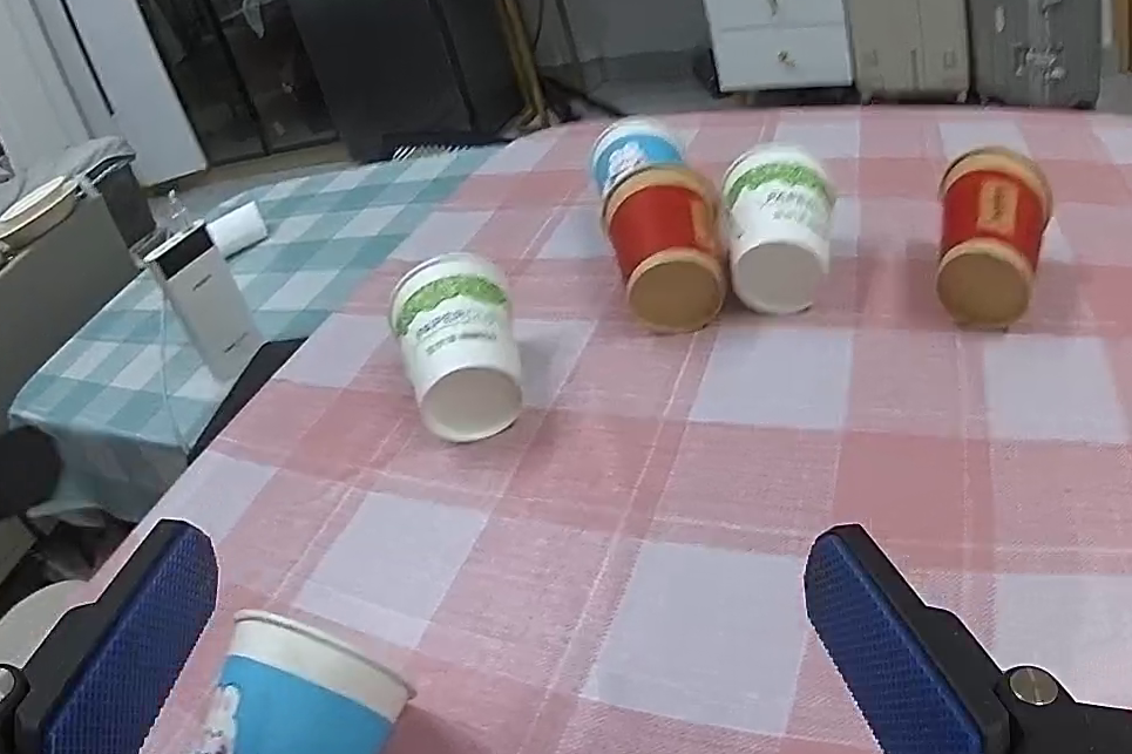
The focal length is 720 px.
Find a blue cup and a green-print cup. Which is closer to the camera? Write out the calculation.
Blue cup: at (304, 711), depth ≈ 20.0 cm
Green-print cup: at (448, 313), depth ≈ 37.0 cm
Compare the depths: 20.0 < 37.0
Closer: blue cup
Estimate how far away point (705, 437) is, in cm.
33.1
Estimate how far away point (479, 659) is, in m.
0.267
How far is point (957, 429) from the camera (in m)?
0.281
